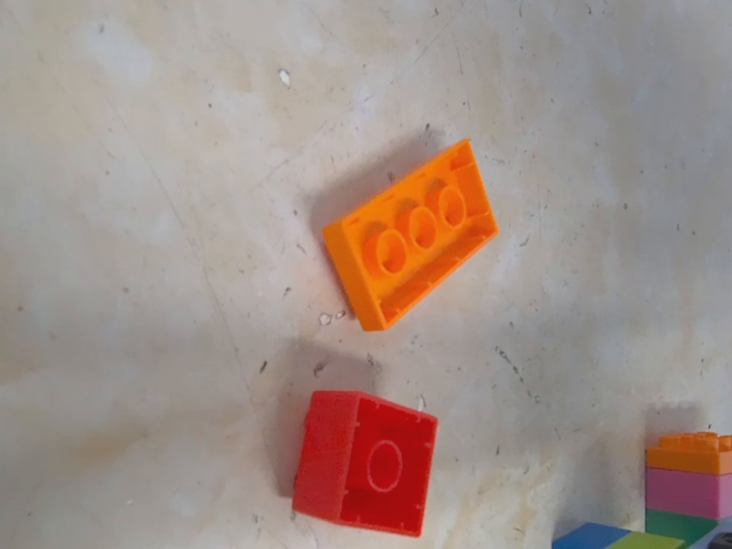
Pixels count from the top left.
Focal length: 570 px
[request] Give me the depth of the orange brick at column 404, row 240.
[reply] 17.1 cm.
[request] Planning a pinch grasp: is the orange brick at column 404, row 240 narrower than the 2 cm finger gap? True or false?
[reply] False.
